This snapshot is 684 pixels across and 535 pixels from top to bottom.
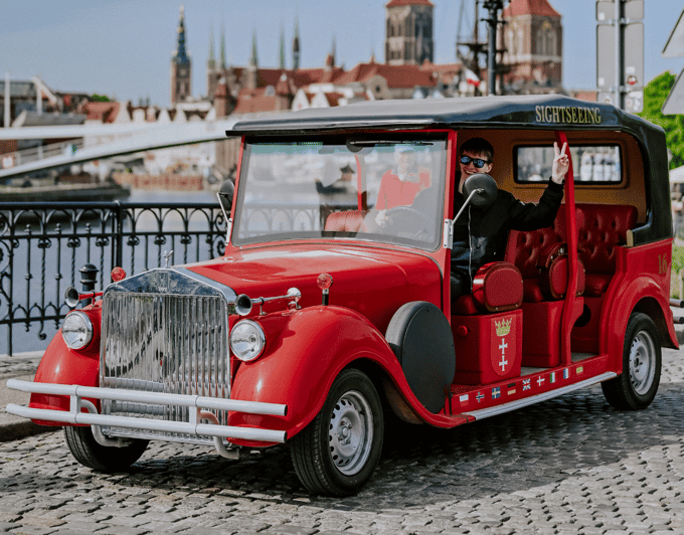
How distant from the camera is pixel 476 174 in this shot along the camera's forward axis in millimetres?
5254

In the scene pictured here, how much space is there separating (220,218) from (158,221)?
122 cm

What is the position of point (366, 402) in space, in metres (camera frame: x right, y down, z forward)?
(0.11, 0.61, 4.83)

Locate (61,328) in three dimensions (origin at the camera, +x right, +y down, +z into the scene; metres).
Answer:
(-1.30, 0.28, 5.00)

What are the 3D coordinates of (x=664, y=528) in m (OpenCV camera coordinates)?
(1.29, 1.05, 4.31)

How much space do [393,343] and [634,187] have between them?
9.89 ft

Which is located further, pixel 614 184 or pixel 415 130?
pixel 614 184

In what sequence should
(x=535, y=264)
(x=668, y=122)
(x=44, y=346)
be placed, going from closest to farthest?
(x=535, y=264) < (x=44, y=346) < (x=668, y=122)

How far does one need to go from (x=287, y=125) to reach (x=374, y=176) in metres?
0.56

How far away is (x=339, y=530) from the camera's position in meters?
4.24

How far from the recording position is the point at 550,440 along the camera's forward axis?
6.02 metres

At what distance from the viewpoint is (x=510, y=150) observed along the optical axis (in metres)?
7.45

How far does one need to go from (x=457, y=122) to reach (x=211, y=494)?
2.14m

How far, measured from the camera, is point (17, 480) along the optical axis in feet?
16.9

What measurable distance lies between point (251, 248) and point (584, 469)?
2.08 meters

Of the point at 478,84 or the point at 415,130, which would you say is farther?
the point at 478,84

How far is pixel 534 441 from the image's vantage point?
5.99 m

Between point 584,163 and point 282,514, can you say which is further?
point 584,163

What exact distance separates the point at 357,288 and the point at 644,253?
9.00 ft

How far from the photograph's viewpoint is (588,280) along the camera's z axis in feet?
22.6

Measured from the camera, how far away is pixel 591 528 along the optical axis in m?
4.31

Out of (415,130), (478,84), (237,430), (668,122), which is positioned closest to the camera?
(237,430)

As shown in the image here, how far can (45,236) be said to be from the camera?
9.15 m
